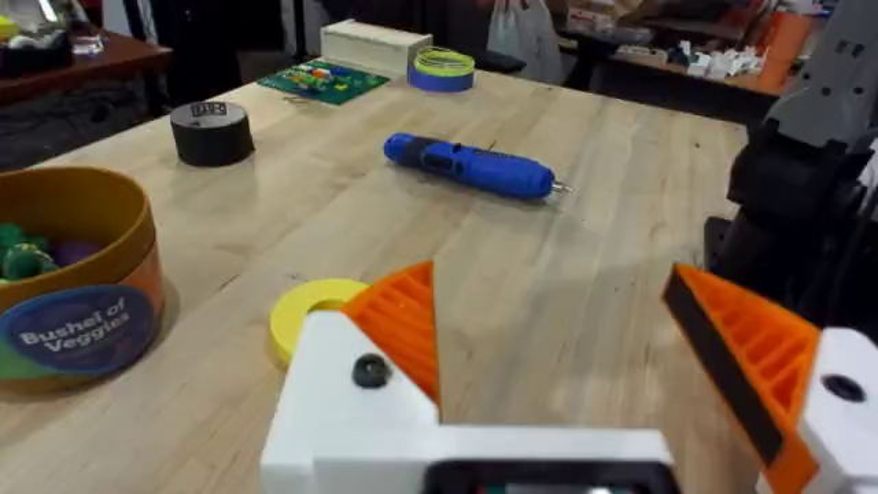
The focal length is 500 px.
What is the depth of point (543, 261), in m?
0.48
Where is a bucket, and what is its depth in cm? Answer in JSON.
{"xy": [76, 268], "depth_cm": 27.2}
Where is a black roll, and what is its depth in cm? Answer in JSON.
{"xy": [213, 132], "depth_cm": 56.0}
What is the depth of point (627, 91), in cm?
185.4
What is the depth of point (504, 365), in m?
0.37
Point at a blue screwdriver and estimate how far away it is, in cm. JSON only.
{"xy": [473, 165], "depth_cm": 56.4}
